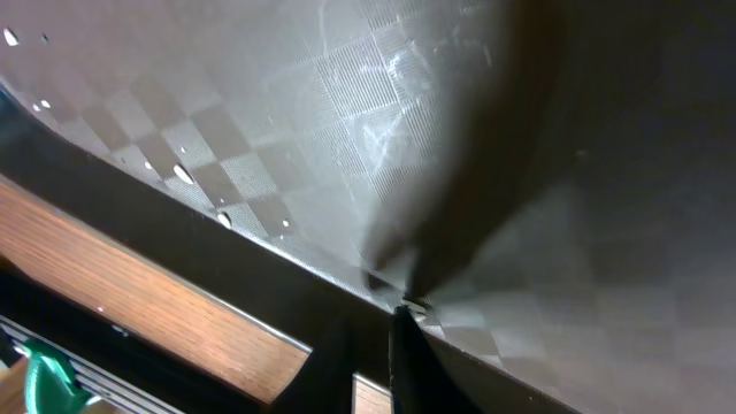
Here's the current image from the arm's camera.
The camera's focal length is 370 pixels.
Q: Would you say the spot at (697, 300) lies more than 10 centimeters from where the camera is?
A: nope
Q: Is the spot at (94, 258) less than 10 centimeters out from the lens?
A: nope
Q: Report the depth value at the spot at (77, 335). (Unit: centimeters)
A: It's roughly 19.4 centimeters from the lens.
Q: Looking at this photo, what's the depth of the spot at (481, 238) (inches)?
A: Around 3.1 inches.
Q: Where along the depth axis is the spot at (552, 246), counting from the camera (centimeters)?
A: About 7.5 centimeters.
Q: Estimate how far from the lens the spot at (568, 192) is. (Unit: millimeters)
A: The spot at (568, 192) sits about 67 millimeters away.
